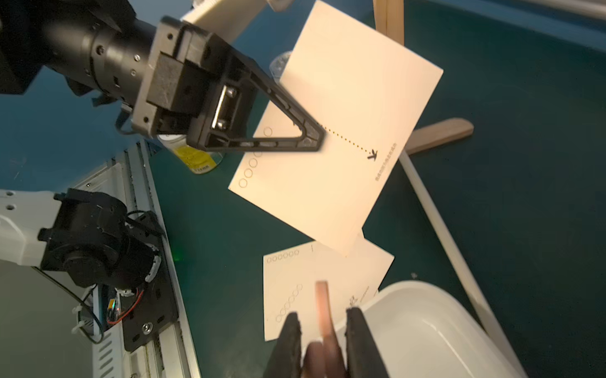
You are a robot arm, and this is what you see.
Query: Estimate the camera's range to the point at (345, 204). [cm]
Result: Approximately 21.4 cm.
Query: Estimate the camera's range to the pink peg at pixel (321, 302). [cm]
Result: Approximately 9.9 cm.
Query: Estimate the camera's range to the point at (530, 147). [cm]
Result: Approximately 37.4 cm.
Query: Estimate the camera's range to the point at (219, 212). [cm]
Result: Approximately 47.5 cm.
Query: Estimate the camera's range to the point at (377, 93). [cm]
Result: Approximately 19.7 cm.
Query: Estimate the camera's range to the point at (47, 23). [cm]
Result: Approximately 18.3 cm.
